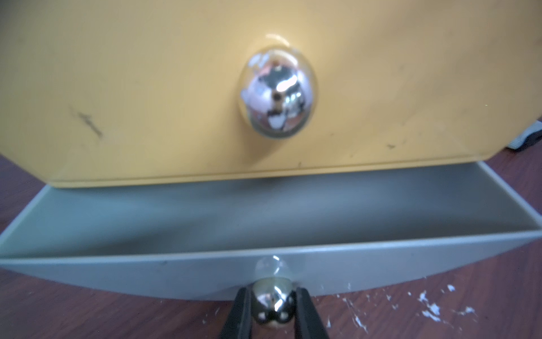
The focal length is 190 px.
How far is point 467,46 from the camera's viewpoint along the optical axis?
0.181ft

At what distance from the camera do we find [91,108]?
6.1 cm

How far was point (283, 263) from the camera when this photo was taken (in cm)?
7.9

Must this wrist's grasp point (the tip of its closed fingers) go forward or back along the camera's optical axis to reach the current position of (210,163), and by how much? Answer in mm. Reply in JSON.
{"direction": "back", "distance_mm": 23}

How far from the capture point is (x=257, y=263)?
78mm

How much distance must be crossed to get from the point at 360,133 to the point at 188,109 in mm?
59

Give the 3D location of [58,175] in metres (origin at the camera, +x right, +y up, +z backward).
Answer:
(-0.085, 0.002, -0.076)

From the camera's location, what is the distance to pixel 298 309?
0.254ft

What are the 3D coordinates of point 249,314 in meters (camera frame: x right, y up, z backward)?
(-0.009, -0.052, -0.080)

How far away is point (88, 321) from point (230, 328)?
0.148 m

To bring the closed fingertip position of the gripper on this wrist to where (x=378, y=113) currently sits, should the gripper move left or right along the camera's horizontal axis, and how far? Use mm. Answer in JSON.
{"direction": "right", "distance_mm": 36}

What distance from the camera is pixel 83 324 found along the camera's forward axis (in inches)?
5.39

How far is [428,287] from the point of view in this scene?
0.490ft

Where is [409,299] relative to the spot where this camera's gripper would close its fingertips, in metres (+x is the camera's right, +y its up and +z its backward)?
(0.105, -0.034, -0.049)

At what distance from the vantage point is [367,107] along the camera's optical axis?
63mm

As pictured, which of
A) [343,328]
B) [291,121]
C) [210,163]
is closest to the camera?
[291,121]

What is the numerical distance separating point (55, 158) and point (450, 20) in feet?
0.447

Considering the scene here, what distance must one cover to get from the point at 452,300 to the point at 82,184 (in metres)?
0.241

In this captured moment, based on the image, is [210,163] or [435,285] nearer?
[210,163]

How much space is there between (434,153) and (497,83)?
0.025 meters

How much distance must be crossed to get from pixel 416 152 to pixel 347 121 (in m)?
0.034

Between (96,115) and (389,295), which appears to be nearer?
(96,115)

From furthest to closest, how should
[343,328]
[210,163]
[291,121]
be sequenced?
[343,328] > [210,163] > [291,121]

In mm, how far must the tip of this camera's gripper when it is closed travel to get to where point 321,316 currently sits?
70

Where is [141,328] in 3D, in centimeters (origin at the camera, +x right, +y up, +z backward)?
(-9.3, -9.8, -13.5)

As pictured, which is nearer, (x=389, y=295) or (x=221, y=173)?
(x=221, y=173)

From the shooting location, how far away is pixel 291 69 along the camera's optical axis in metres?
0.049
